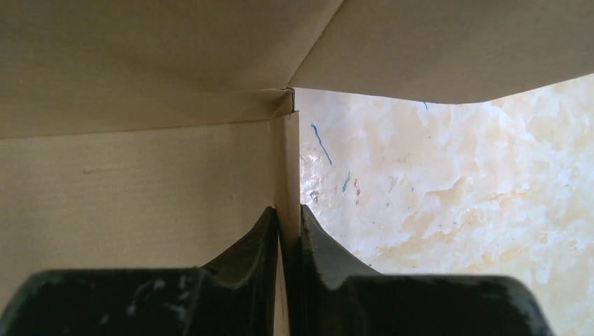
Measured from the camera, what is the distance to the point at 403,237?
182mm

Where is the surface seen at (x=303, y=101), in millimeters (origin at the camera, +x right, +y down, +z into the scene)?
(3, -36, 159)

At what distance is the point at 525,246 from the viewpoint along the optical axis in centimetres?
20.4

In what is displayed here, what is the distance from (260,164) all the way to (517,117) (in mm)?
166

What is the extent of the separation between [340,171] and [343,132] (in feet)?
0.070

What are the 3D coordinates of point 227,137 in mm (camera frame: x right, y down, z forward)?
(-36, -17, 155)

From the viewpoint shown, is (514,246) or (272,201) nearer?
(272,201)

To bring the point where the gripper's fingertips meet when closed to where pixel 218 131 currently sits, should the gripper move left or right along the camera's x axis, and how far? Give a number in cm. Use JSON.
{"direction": "left", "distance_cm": 3.6}

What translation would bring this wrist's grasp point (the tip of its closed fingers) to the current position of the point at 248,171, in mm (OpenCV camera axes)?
(-22, -20, 11)

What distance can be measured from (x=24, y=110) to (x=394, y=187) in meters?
0.183

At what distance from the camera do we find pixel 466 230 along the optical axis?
0.192 m

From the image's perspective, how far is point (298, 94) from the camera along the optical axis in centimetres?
15.8

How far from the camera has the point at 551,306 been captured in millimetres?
215

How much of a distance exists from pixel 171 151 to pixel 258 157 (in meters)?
0.044

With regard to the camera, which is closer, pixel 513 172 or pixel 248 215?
pixel 248 215

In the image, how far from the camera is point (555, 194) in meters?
0.204

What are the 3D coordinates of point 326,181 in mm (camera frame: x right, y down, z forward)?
(16, 6, 168)

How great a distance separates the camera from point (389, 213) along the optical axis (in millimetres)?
178

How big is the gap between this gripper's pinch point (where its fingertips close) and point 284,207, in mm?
6

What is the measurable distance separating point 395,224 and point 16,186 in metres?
0.194

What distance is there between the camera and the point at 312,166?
0.541ft

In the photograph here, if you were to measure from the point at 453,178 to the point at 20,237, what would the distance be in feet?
0.757

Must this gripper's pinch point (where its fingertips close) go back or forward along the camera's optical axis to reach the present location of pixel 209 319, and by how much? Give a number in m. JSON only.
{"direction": "back", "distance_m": 0.111}

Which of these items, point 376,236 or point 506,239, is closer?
point 376,236

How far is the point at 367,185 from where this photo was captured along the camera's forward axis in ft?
0.569
